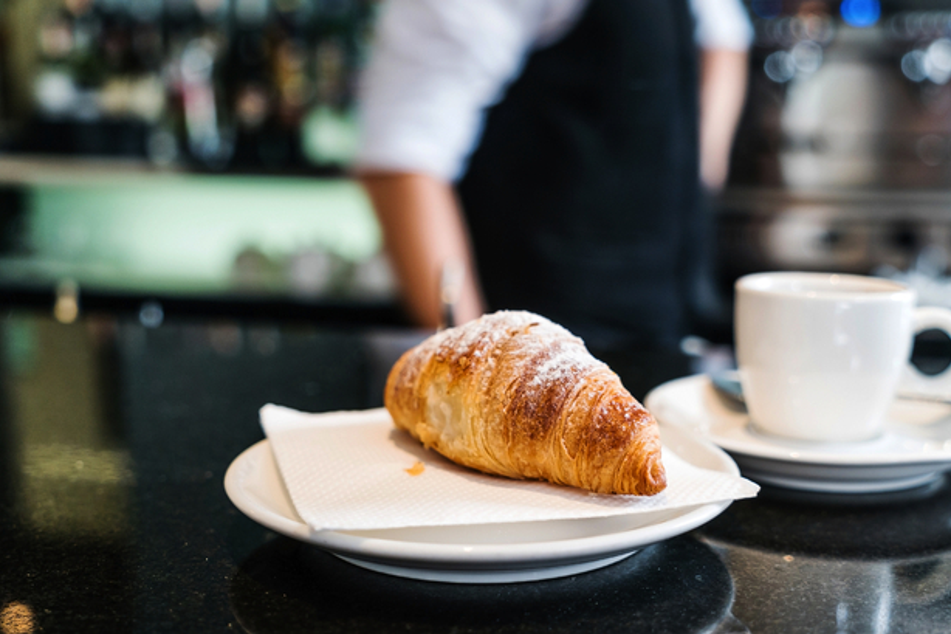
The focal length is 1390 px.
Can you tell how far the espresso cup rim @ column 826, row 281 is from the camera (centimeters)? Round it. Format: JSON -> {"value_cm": 58}
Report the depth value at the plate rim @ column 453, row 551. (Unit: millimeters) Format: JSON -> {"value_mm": 399}
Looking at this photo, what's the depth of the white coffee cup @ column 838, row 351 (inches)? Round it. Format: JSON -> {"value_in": 21}
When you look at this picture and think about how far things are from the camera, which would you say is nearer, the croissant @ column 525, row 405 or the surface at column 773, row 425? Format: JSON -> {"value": "croissant @ column 525, row 405"}
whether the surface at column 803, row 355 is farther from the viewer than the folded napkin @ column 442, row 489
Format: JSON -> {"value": true}
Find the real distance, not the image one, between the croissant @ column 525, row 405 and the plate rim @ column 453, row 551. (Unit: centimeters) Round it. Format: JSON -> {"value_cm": 8}
